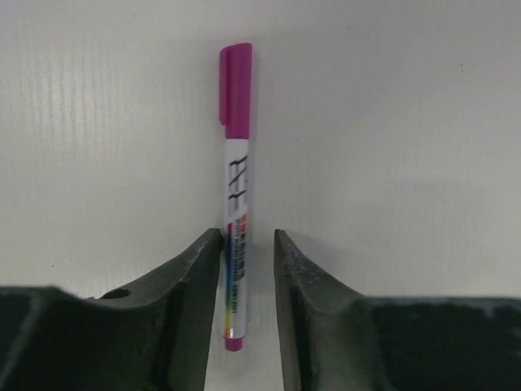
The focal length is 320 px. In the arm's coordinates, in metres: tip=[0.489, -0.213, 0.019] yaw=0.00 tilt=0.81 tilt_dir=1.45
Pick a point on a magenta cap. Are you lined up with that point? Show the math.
Magenta cap: pixel (236, 57)
Going straight down, the gripper lands at: (260, 235)
Gap right in the picture: about -0.012 m
Gap up in the picture: about 0.080 m
Picture right, in the arm's axes = (cos(yaw), sin(yaw)) = (cos(0.00), sin(0.00)) = (1.000, 0.000)
Picture up, in the arm's axes = (-sin(yaw), cos(yaw)) = (0.000, 1.000)
Move = gap right * picture right + gap up * picture up = -0.012 * (1.000, 0.000) + 0.080 * (0.000, 1.000) = (-0.012, 0.080) m
New position = tip + move = (0.489, -0.213) + (-0.012, 0.080) = (0.477, -0.133) m
Distance to move = sqrt((-0.012)^2 + 0.080^2) = 0.081 m
Lined up (within 0.02 m)? 0.081 >= 0.02, so no
